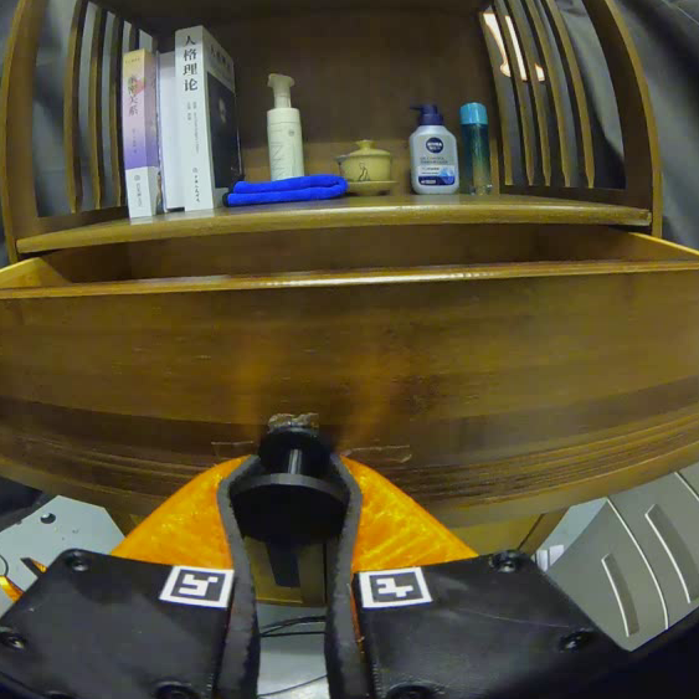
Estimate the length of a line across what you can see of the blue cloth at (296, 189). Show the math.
True span ≈ 13.5 cm
Edges: (226, 195), (346, 185)
Apparent span = √((346 − 226)² + (195 − 185)²) = 120 px
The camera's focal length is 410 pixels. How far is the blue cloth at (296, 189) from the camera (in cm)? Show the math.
Distance = focal length × true span ÷ apparent span = 410 × 13.5 ÷ 120 = 46.1 cm
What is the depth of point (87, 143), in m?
0.406
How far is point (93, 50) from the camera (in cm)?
36.5
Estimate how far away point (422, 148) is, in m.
0.475
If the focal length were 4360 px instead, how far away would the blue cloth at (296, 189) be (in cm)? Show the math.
Distance = focal length × true span ÷ apparent span = 4360 × 13.5 ÷ 120 = 490.5 cm
